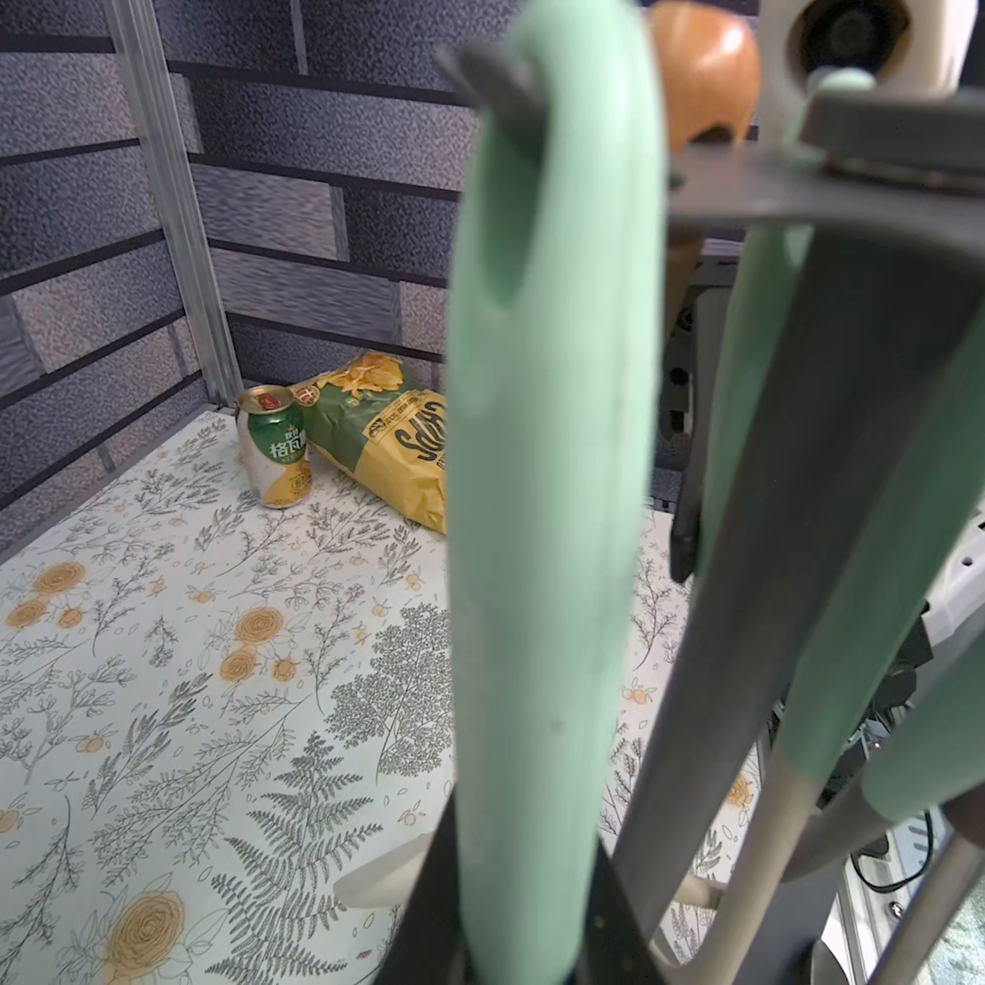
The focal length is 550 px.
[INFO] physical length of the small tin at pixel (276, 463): 0.12 m
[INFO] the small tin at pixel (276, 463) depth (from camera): 0.58 m
